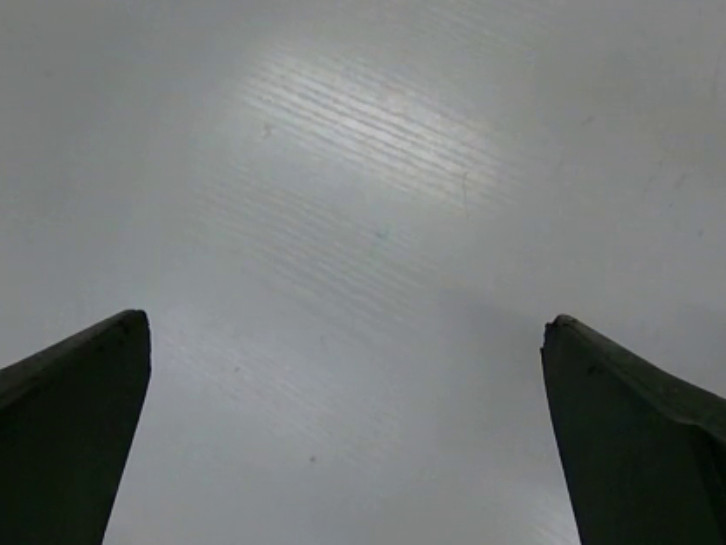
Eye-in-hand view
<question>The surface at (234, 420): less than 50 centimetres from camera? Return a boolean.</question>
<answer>true</answer>
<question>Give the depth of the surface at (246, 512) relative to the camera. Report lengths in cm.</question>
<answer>about 36.6 centimetres</answer>
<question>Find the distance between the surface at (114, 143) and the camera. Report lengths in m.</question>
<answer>about 0.372 metres</answer>
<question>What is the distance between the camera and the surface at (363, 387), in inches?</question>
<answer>about 13.3 inches</answer>
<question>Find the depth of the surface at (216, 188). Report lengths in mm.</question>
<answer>about 354 millimetres</answer>
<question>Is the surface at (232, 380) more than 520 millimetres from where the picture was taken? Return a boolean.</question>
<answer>false</answer>
